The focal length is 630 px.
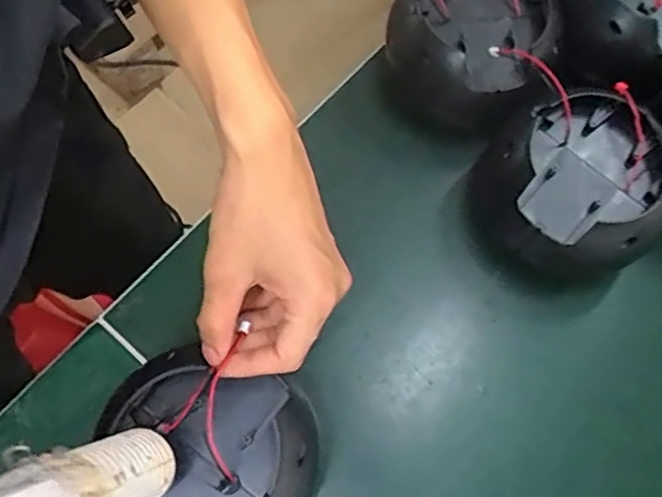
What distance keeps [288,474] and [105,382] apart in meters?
0.172

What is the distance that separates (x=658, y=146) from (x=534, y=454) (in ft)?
0.744

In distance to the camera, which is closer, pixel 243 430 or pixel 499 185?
pixel 243 430

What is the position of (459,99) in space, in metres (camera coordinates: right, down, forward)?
(0.095, -0.109, 0.463)

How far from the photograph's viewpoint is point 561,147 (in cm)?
43.6

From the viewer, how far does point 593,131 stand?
43.9 centimetres

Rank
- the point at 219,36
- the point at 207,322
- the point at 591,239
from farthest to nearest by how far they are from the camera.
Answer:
1. the point at 591,239
2. the point at 207,322
3. the point at 219,36

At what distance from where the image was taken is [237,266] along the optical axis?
1.080ft

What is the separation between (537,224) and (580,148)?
7.0 cm

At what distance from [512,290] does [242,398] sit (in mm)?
212

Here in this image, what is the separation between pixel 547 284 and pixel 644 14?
21.1cm

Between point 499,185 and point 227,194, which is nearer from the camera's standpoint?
point 227,194

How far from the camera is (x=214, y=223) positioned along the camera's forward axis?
0.329m

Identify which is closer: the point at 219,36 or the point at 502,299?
the point at 219,36

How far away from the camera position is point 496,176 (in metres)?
0.438

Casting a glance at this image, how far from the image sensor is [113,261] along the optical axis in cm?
59.4

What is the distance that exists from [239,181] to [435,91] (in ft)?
0.712

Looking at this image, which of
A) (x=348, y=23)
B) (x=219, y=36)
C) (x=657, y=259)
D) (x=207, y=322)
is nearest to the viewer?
(x=219, y=36)

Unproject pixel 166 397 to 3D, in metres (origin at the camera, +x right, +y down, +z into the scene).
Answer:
(-0.094, 0.086, 0.371)

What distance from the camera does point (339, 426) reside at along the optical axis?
0.444m

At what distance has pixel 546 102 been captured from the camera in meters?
0.415

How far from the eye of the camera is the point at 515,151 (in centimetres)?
42.1

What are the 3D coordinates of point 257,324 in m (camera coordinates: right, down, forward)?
(-0.044, 0.046, 0.382)
